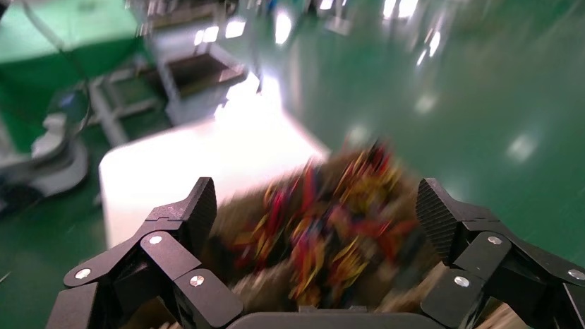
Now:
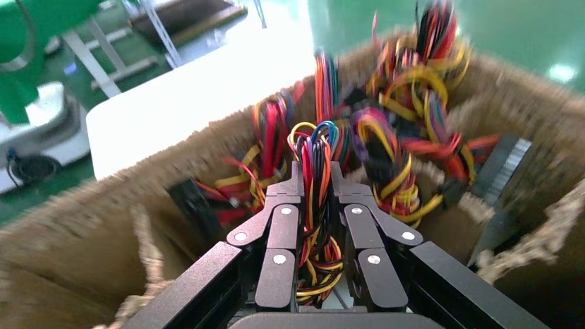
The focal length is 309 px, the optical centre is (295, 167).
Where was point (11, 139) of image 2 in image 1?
[3, 167]
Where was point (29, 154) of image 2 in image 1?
[17, 183]
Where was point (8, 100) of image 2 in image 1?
[19, 133]
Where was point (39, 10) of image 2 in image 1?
[68, 62]
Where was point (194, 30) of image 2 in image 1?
[197, 86]
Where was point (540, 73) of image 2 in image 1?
[490, 157]
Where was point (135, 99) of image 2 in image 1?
[145, 149]
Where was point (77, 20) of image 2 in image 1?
[99, 73]
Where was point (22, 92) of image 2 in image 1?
[33, 126]
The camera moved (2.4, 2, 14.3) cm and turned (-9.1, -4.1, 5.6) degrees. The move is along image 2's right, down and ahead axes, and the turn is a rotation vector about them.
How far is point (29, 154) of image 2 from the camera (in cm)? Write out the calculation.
In image 1: (17, 183)
Lens distortion: small
Without the rotation = (17, 183) rotated by (9.1, 4.1, -5.6) degrees = (56, 159)
Disparity in x = 56 − 29 = 27 px
Pixels from centre = 56 − 295 = -239 px
Depth = (focal length × move right − pixels from centre × move ahead) ÷ disparity = (309 × 2.4 − (-239) × 14.3) ÷ 27 = (741.6 − (-3417.7)) ÷ 27 = 4159.3 ÷ 27 = 154.0 cm
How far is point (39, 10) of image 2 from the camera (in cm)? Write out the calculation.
In image 1: (68, 62)
Lens distortion: small
Without the rotation = (68, 62) rotated by (9.1, 4.1, -5.6) degrees = (76, 33)
Disparity in x = 76 − 39 = 37 px
Pixels from centre = 76 − 295 = -219 px
Depth = (focal length × move right − pixels from centre × move ahead) ÷ disparity = (309 × 2.4 − (-219) × 14.3) ÷ 37 = (741.6 − (-3131.7)) ÷ 37 = 3873.3 ÷ 37 = 104.7 cm
